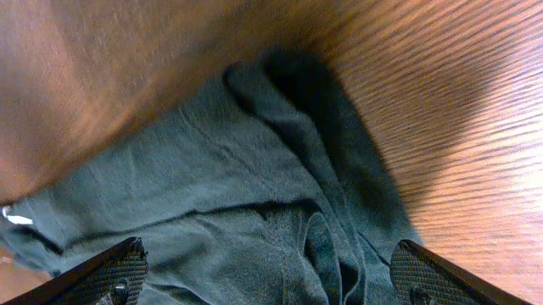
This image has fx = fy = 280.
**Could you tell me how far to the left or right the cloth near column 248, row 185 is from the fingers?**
Estimate: 0.010 m to the left.

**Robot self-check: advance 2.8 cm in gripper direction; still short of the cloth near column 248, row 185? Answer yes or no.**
yes

